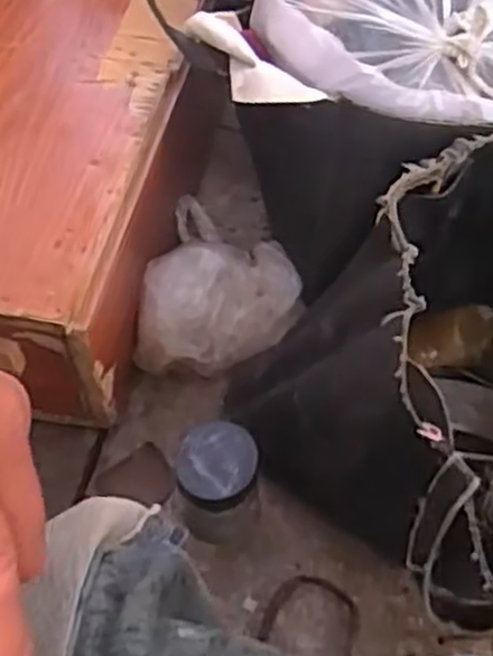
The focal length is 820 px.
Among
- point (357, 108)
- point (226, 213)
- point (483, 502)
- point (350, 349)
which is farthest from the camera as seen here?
point (226, 213)

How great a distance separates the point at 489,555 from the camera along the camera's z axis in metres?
0.482

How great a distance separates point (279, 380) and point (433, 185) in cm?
19.2

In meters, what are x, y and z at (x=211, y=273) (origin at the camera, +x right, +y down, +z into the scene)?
(-0.030, -0.049, 0.727)

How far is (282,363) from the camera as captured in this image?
2.147 feet

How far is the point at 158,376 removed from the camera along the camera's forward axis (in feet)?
2.525

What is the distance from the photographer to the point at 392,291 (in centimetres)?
54.1

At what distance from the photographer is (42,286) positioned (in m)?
0.600

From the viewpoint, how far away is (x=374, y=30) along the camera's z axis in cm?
61.8

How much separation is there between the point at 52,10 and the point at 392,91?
1.224 ft

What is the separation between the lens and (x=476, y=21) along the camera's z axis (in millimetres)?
600

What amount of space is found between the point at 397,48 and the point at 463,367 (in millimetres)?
268

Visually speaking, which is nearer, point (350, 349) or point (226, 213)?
point (350, 349)

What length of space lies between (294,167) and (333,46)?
0.344ft

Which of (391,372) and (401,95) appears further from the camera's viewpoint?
(401,95)

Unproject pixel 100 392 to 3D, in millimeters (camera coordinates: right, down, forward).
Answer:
(-114, 47, 676)

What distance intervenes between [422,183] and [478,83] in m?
0.115

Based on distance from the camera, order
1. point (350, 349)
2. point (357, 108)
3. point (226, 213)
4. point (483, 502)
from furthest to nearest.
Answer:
1. point (226, 213)
2. point (357, 108)
3. point (350, 349)
4. point (483, 502)

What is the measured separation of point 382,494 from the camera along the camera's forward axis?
548 millimetres

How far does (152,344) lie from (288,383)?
14.2 centimetres

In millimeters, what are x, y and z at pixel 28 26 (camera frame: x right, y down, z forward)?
(-210, -289, 763)

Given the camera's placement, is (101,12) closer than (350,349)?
No

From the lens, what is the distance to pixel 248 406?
689mm
